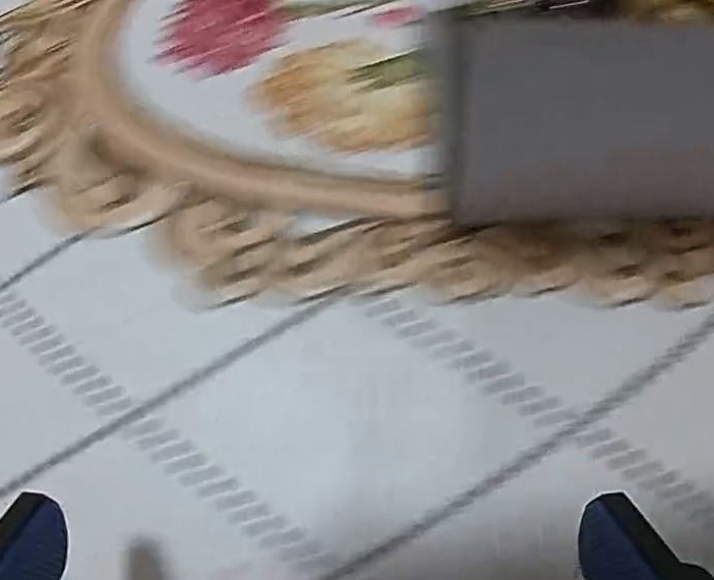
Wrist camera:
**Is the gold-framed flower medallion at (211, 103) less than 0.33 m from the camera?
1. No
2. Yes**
2

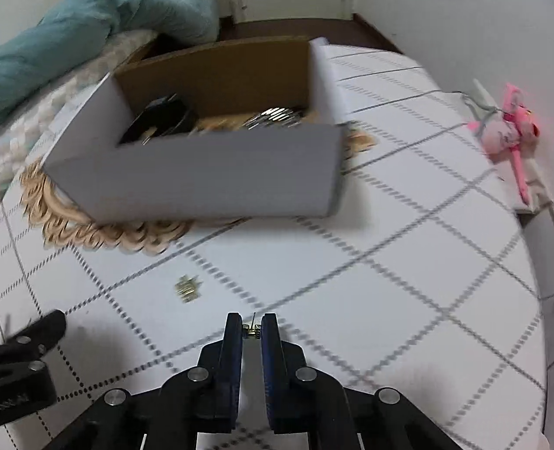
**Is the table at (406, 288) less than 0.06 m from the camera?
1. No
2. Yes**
1

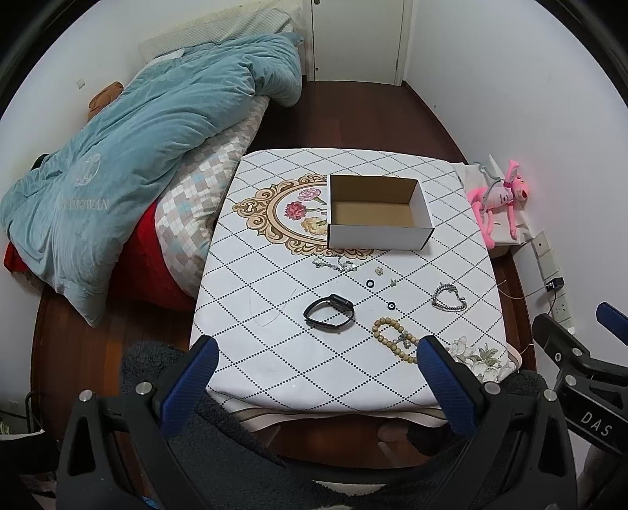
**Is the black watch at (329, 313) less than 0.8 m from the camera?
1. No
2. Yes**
2

